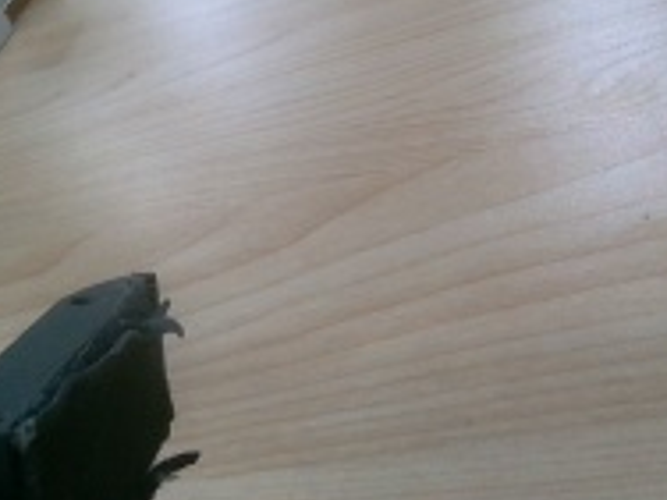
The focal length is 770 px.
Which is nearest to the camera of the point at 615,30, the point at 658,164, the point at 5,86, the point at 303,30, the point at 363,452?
the point at 363,452

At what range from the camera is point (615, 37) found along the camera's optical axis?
0.691ft

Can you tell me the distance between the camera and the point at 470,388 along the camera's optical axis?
0.477 feet

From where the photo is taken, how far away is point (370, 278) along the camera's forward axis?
17.7 centimetres

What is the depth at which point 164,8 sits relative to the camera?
34.4 cm

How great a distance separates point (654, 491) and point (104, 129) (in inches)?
8.80

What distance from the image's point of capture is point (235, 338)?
17.8 cm

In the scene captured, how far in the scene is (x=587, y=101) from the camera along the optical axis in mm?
194

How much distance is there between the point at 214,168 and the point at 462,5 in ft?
0.322

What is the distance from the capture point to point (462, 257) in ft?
0.560

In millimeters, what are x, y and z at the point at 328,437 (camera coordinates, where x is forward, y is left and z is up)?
(149, 1, -37)

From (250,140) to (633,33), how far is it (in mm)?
115

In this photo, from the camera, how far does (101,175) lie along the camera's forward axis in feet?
0.841

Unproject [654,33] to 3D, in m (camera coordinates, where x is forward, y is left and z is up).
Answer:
(0.205, -0.087, 0.059)

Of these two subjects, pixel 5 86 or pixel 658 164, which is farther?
pixel 5 86

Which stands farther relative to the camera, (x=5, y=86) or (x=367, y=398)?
(x=5, y=86)

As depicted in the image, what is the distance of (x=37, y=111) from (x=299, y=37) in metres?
0.110

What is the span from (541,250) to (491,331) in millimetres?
23

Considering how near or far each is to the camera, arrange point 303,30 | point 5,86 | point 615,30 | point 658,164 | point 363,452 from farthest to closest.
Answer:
point 5,86 → point 303,30 → point 615,30 → point 658,164 → point 363,452

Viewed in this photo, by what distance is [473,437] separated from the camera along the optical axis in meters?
0.137

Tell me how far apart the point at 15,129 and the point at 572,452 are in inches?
9.99

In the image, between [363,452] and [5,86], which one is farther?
[5,86]

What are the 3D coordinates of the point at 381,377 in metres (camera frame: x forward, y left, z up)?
(0.155, -0.010, -0.026)
